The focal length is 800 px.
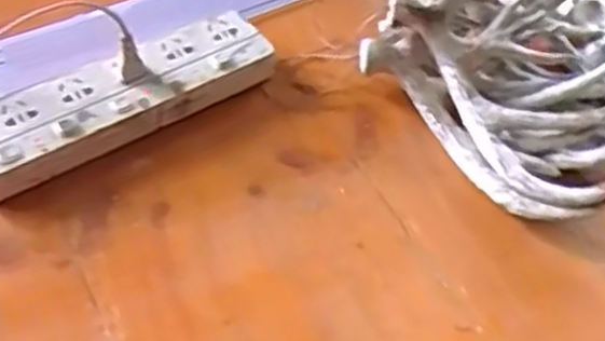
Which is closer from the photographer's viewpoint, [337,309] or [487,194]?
[337,309]

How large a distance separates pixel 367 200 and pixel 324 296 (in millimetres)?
96

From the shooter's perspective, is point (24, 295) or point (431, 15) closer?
point (24, 295)

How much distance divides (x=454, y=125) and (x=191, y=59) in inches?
8.84

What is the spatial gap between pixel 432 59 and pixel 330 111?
0.333ft

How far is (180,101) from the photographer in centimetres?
63.2

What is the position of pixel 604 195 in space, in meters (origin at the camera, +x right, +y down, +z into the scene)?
(0.218, 0.018, 0.576)

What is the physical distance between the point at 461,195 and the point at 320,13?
24.2 cm

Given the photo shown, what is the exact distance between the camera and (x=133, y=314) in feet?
1.730

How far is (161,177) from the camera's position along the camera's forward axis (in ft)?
1.993

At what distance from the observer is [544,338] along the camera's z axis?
544 millimetres

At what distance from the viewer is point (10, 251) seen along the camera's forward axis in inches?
22.00

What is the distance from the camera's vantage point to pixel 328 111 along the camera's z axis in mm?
673

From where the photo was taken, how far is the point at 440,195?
620 millimetres

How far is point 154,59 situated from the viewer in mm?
646

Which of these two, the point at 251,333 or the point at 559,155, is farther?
the point at 559,155

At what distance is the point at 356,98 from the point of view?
68.3 cm

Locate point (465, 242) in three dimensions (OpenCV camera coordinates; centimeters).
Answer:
(12.1, 5.2, 59.5)

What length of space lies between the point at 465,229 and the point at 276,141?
0.163 metres

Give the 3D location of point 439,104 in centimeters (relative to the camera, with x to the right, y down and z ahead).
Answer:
(11.5, -5.6, 66.3)

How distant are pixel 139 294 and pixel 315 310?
116 mm
